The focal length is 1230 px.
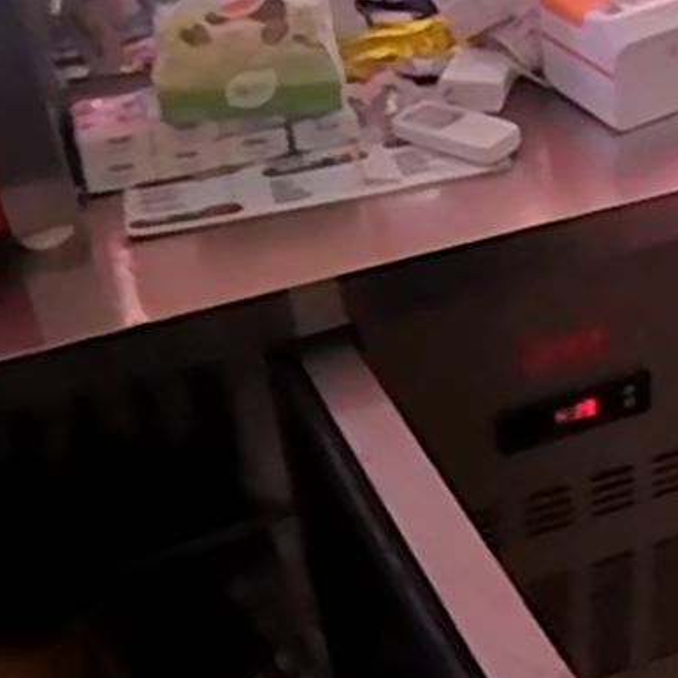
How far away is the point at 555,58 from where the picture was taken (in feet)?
3.260

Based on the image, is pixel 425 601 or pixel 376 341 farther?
pixel 376 341

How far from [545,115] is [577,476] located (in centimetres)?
31.0

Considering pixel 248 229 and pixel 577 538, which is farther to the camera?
pixel 577 538

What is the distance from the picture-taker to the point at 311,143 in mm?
979

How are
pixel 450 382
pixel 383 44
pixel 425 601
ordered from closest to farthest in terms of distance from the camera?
pixel 425 601 < pixel 450 382 < pixel 383 44

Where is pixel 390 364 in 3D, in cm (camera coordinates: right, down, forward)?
(3.9, 1.8, 90.6)

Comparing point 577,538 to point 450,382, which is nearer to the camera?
point 450,382

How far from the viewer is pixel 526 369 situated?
37.85 inches

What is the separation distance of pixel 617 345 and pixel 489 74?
0.246 metres

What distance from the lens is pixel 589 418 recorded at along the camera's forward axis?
0.996 m

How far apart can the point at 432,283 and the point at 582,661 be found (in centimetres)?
47.8

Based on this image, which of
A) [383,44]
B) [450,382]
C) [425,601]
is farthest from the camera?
[383,44]

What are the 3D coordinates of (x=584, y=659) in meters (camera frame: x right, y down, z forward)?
(0.234, 0.304, 1.169)

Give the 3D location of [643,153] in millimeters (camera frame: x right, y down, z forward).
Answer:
(243, -148, 954)

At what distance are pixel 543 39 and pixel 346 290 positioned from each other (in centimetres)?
29.3

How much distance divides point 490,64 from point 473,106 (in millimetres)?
42

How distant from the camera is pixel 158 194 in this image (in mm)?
950

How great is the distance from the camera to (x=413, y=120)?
0.976m

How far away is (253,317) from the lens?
84.0 centimetres

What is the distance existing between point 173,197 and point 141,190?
0.087ft

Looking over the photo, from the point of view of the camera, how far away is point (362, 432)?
0.897 metres

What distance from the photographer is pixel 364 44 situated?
1.044 meters
